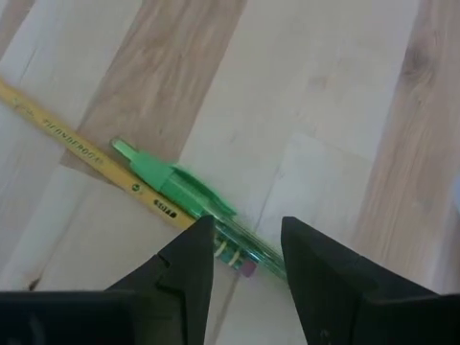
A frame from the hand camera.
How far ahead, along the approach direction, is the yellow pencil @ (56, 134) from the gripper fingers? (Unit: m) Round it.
approximately 0.04 metres

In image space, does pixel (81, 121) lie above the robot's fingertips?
yes

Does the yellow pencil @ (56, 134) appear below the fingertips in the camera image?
no

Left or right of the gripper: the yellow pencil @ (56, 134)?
left

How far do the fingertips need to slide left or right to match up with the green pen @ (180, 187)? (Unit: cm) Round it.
3 centimetres to the left

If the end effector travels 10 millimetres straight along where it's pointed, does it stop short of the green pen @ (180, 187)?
yes

